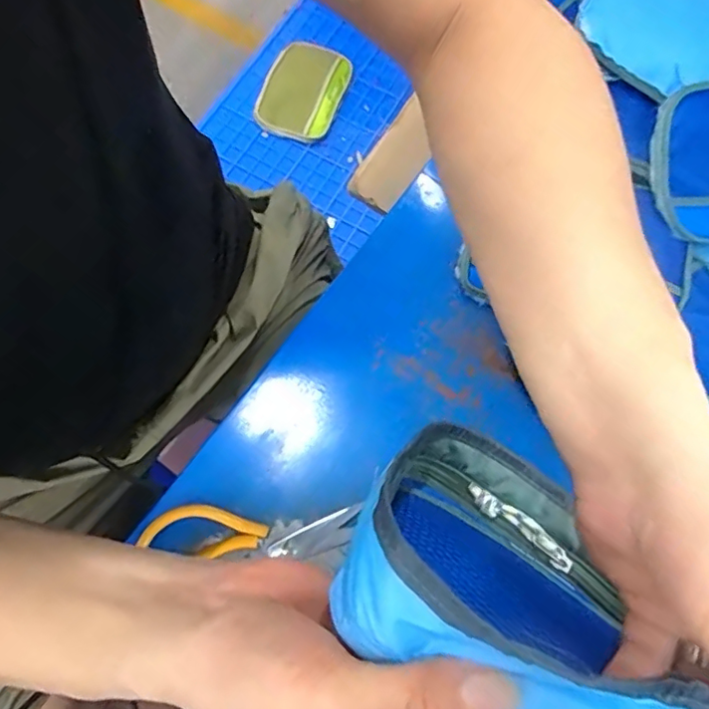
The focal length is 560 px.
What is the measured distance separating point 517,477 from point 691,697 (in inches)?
5.48

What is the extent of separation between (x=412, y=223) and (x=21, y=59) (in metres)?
0.352

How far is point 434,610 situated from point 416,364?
0.339 metres

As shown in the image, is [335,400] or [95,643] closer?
[95,643]

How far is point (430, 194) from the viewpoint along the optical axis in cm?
56.3

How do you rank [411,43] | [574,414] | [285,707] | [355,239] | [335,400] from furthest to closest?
[355,239] → [335,400] → [411,43] → [574,414] → [285,707]

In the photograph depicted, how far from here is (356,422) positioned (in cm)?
50.8

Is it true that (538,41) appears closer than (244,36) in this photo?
Yes

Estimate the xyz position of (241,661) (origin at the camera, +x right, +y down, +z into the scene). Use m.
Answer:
(-0.040, 0.109, 0.200)

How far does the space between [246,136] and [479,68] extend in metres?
0.803

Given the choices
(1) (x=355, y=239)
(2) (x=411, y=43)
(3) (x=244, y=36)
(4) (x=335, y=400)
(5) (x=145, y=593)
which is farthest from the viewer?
(3) (x=244, y=36)

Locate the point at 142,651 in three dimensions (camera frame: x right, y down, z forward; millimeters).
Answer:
(-82, 115, 219)

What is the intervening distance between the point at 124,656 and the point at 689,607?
205 millimetres

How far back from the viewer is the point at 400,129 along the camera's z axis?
1.978ft

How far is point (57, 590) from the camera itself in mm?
246

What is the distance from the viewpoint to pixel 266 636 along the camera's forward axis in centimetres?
20.7

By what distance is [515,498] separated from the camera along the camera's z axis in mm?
324

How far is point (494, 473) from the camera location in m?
0.321

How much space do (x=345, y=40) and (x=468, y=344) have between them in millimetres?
745

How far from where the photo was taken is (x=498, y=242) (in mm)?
244

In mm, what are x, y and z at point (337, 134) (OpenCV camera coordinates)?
(-30, -377, 968)

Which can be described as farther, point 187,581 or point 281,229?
point 281,229

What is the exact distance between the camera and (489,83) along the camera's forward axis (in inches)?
9.63
